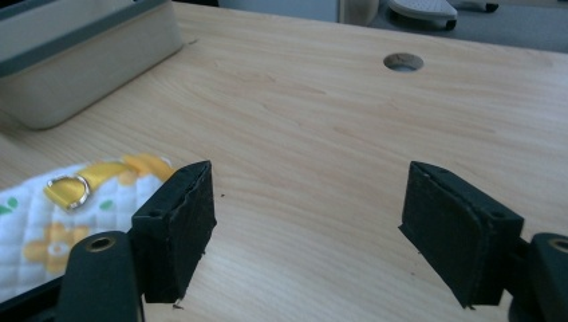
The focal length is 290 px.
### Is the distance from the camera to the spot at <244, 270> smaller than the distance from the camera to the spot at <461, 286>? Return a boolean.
False

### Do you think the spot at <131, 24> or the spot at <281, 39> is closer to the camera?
The spot at <131, 24>.

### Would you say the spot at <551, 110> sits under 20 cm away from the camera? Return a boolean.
False

